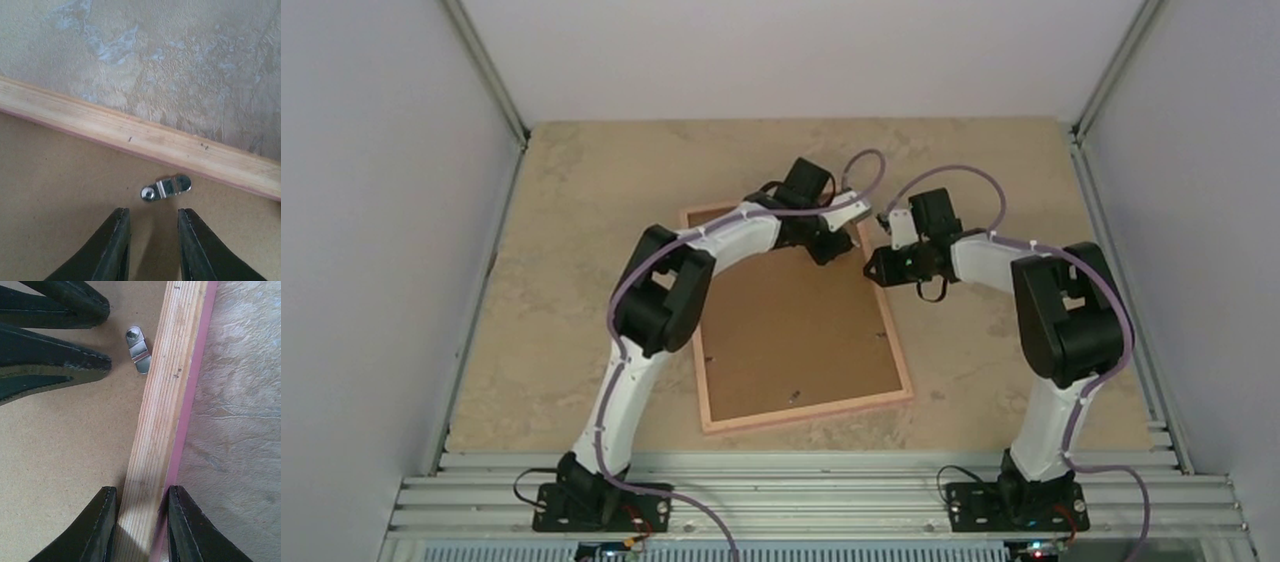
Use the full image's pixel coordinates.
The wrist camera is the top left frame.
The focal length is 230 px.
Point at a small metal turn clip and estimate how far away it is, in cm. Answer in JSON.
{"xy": [166, 188], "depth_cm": 10.3}
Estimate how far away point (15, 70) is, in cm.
12.9
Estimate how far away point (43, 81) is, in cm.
12.7
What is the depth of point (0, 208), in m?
0.103
